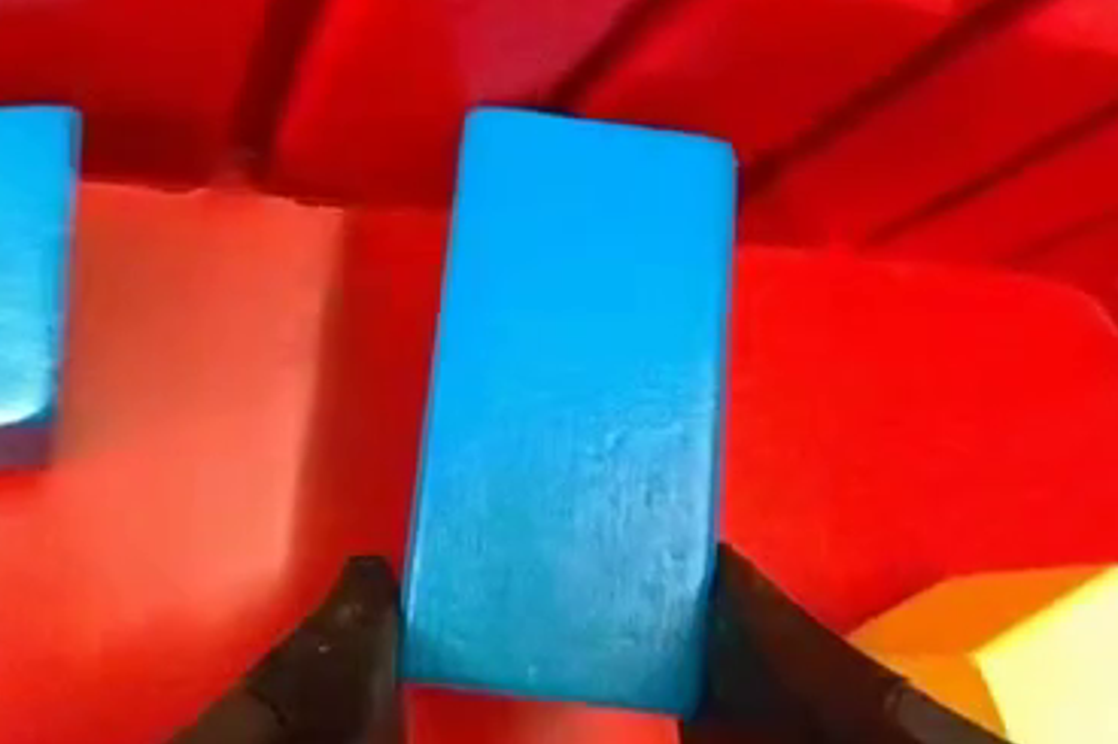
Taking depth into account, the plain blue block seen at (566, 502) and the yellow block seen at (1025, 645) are 64 millimetres apart.
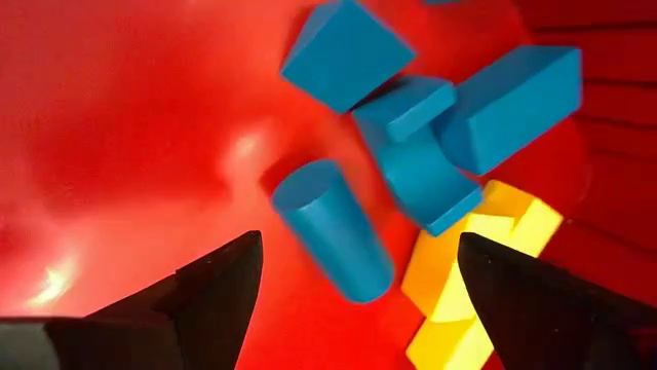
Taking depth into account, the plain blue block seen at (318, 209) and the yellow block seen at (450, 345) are 139 millimetres apart.
